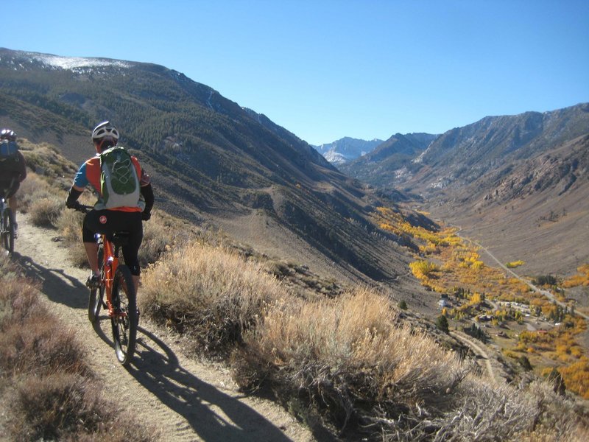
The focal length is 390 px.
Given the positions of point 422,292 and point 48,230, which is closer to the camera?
point 48,230

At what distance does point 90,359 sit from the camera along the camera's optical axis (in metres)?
3.85

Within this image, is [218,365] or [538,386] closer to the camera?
[218,365]

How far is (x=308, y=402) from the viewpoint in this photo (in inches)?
139

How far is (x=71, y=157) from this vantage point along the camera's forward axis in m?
59.0

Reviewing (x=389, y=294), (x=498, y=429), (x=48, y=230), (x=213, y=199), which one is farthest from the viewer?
(x=213, y=199)

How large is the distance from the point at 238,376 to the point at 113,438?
4.88 feet

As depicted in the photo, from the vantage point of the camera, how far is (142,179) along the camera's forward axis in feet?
13.3

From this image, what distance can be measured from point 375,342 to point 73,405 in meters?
2.39

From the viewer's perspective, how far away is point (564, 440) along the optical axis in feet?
10.5

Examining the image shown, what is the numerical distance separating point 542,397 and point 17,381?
5.92 metres

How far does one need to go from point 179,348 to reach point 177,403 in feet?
3.44

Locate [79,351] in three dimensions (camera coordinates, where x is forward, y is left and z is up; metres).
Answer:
(3.53, 1.94, -1.17)

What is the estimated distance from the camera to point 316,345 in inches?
143

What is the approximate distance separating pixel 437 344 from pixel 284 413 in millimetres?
2131

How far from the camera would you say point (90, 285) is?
443 centimetres

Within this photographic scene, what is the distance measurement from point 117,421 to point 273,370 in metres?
1.50

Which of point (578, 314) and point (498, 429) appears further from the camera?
point (578, 314)

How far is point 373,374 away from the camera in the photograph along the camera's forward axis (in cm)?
343

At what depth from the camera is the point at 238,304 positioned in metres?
4.64

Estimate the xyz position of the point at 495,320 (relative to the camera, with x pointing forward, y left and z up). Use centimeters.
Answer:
(6438, -3295, -1627)

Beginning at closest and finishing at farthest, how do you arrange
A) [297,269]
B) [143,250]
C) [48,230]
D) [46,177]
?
1. [143,250]
2. [48,230]
3. [46,177]
4. [297,269]

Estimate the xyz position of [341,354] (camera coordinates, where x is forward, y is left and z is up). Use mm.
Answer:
(3461, -413, -1180)
